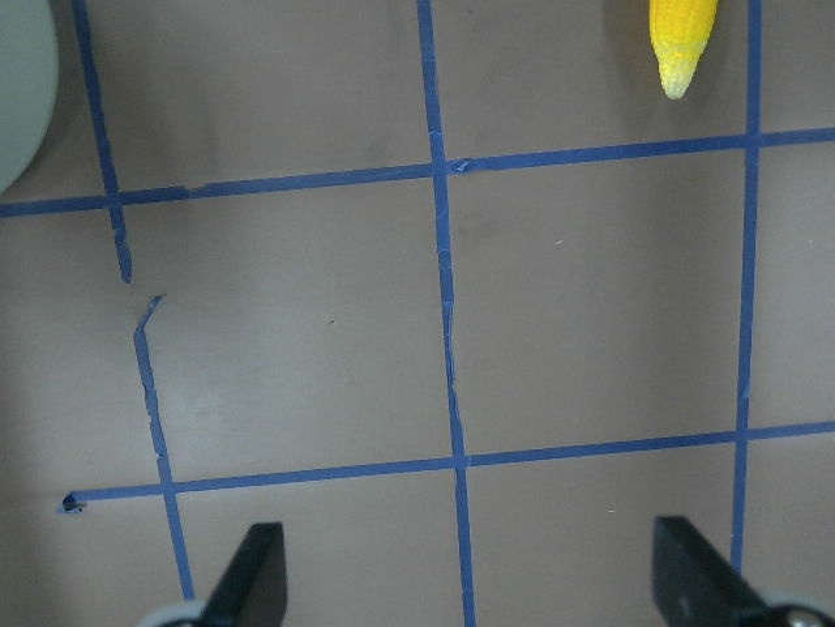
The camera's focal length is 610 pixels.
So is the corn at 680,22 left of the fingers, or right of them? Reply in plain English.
Relative to my fingers, the corn at 680,22 is on my right.

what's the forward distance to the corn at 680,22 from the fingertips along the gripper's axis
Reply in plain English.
Along where the gripper points, the separation between its tips and the corn at 680,22 is 265 millimetres.

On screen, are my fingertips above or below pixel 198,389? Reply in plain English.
The fingertips appear below pixel 198,389 in the camera image.

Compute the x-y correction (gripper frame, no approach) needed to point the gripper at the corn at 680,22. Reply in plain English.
The alignment correction needed for the corn at 680,22 in the gripper frame is 158 millimetres to the right and 225 millimetres up.

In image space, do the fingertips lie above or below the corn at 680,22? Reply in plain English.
In the picture, the fingertips are below the corn at 680,22.

